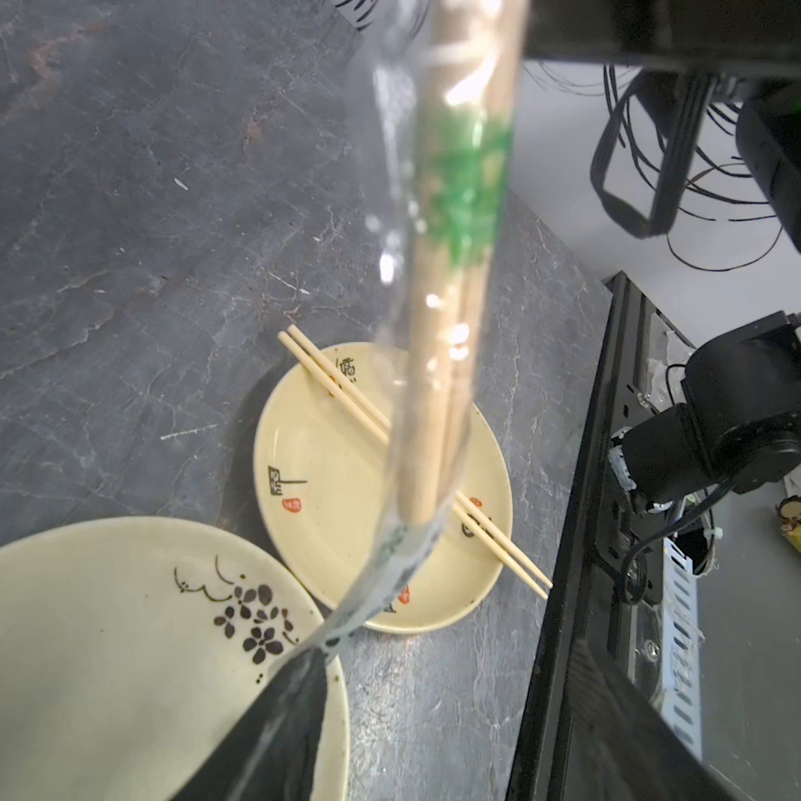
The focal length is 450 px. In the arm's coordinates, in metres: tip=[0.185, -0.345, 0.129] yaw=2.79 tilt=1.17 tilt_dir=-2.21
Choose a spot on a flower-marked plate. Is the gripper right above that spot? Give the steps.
Flower-marked plate: pixel (17, 659)
Going straight down, the gripper lands at: (276, 698)
Error right in the image: about -0.085 m
Error up in the image: about 0.007 m
Image right, in the arm's axes = (cos(yaw), sin(yaw)) = (cos(2.79), sin(2.79)) = (-0.939, 0.344)
Image up, in the arm's axes = (-sin(yaw), cos(yaw)) = (-0.344, -0.939)
Move = error right * image right + error up * image up = -0.085 * (-0.939, 0.344) + 0.007 * (-0.344, -0.939) = (0.077, -0.036) m
Target = tip + move = (0.185, -0.345) + (0.077, -0.036) = (0.262, -0.381) m
Length of the move = sqrt(0.077^2 + (-0.036)^2) = 0.085 m
Lined up (within 0.02 m)? 0.085 >= 0.02, so no
